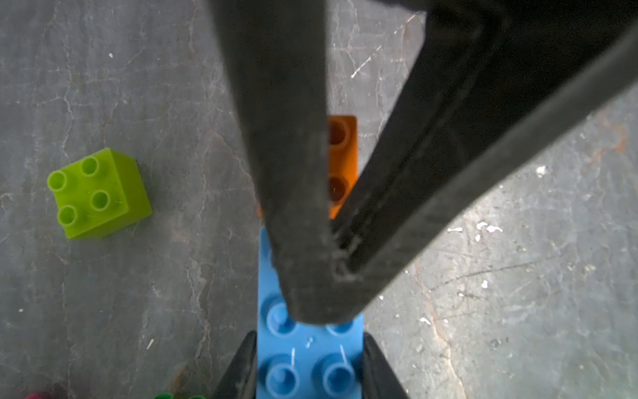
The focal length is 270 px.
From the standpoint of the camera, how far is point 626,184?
14.4 centimetres

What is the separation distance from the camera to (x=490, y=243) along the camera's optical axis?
0.464 ft

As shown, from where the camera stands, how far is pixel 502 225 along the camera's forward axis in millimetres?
142

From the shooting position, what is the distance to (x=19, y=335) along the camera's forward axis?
13.6 cm

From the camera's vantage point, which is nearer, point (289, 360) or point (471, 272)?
point (289, 360)

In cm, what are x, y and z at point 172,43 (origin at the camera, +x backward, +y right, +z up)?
(-15.1, -8.4, 8.4)

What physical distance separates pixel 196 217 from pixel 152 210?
0.080 feet

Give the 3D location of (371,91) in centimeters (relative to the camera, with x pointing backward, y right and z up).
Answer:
(-14.9, 2.8, 5.5)

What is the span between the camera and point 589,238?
142mm

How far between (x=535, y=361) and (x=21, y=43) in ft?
1.059

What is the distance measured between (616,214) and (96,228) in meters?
0.258

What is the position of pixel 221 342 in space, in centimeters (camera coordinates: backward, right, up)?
(-13.6, -5.0, -6.8)

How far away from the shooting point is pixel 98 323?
0.137 meters

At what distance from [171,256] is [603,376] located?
222 mm

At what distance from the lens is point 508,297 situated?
13.9cm

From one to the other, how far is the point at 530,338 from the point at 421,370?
2.20 inches

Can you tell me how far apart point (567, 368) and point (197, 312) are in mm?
185

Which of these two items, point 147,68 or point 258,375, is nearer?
point 258,375

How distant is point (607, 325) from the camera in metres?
0.138

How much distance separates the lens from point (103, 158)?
0.125m

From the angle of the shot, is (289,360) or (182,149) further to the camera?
(182,149)
